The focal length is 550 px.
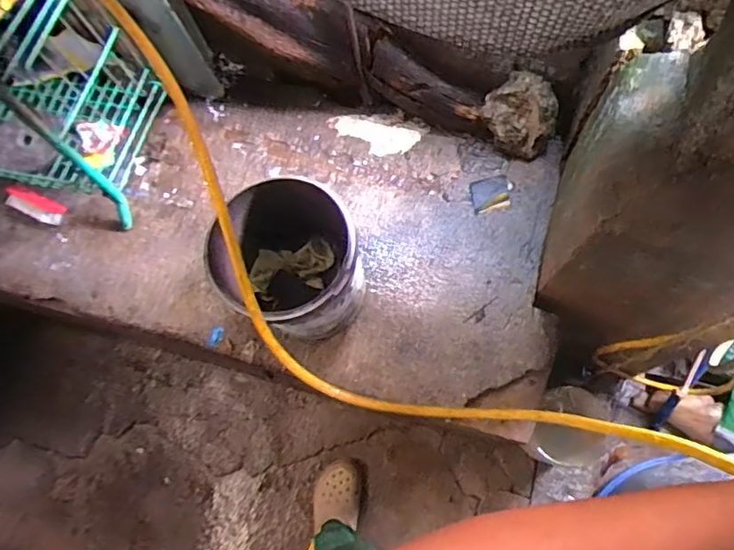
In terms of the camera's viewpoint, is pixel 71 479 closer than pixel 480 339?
No

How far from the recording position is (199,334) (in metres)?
1.08

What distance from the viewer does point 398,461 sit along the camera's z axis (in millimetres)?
1473

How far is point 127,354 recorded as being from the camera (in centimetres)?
166.0

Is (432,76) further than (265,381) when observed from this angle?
No

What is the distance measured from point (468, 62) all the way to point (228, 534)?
1.34 meters

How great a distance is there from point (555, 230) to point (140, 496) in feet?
4.38

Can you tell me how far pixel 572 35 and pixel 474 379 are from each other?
58.5cm

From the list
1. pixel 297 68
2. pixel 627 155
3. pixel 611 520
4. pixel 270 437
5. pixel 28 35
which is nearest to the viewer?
pixel 611 520

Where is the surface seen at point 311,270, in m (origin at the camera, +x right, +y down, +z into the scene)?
(-0.100, -0.009, 1.014)

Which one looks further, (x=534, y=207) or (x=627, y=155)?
(x=534, y=207)

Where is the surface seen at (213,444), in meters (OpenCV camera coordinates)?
(-0.429, 0.477, 1.576)

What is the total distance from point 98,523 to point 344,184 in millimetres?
1238

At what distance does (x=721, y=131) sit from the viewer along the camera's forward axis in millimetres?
567

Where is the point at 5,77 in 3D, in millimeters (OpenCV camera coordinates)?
(-597, -329, 957)

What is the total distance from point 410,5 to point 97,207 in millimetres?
866

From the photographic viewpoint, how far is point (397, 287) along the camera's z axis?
1041mm

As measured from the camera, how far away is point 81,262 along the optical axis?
1.21 metres

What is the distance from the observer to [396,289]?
3.411 feet

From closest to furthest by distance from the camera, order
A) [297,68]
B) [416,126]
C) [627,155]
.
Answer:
[627,155], [416,126], [297,68]

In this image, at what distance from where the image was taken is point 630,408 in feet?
4.61

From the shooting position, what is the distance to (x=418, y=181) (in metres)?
1.11

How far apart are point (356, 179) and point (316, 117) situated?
17.5cm
